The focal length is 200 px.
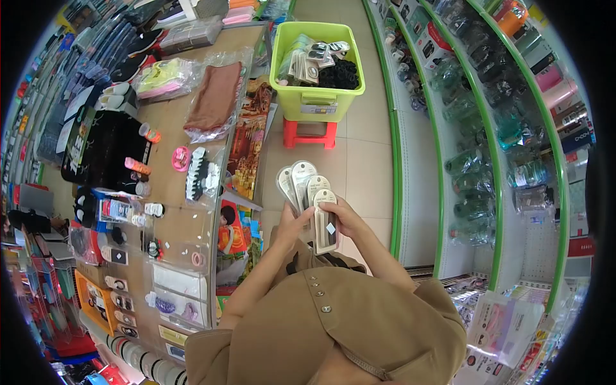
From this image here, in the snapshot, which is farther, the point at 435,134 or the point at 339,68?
the point at 435,134

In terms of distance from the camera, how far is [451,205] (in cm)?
82.7

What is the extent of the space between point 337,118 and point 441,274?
3.245ft

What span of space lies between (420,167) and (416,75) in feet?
2.700

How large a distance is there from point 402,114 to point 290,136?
904 mm

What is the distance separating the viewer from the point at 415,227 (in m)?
1.172

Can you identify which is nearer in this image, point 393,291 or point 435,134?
point 393,291

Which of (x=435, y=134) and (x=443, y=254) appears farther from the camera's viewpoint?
(x=435, y=134)

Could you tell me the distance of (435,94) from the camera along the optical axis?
0.926 metres

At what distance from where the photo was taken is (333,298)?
0.807 feet

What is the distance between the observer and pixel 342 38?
869mm

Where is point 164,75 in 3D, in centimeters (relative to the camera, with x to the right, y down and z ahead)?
(-59.6, -52.2, 59.9)

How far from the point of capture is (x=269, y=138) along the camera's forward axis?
1413 mm

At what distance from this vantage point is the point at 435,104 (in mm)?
920

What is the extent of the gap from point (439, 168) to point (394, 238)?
1.901ft

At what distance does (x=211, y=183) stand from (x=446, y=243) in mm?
1125

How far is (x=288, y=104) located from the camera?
0.851 m

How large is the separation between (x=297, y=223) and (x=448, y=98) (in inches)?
49.57

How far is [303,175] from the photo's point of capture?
1.437 feet

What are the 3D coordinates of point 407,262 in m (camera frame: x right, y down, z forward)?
(0.732, 0.468, 1.134)

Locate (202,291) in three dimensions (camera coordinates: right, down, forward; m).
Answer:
(-0.343, 0.346, 0.571)

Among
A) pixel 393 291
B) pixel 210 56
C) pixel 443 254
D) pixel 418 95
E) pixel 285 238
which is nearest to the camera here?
pixel 393 291

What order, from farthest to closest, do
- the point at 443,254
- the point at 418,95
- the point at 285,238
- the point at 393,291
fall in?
1. the point at 418,95
2. the point at 443,254
3. the point at 285,238
4. the point at 393,291
